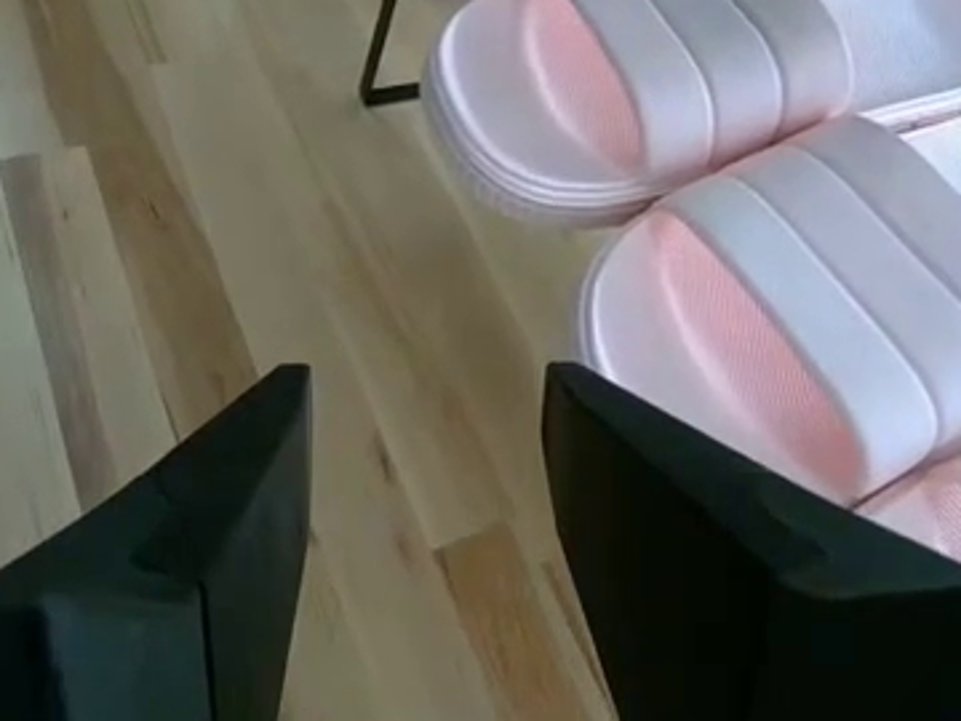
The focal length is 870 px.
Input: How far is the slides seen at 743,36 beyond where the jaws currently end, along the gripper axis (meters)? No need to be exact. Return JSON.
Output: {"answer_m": 0.18}
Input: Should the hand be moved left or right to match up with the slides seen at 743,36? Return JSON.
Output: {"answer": "right"}
